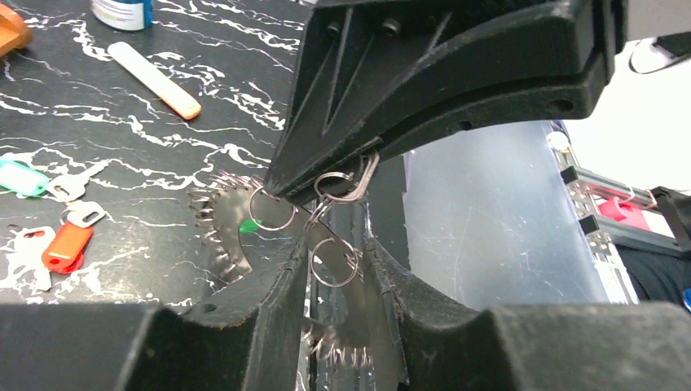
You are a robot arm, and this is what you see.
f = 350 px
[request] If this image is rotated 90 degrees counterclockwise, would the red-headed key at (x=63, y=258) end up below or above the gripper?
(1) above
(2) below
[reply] (2) below
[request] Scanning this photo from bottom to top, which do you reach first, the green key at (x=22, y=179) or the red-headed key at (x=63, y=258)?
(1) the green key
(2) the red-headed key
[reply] (2) the red-headed key
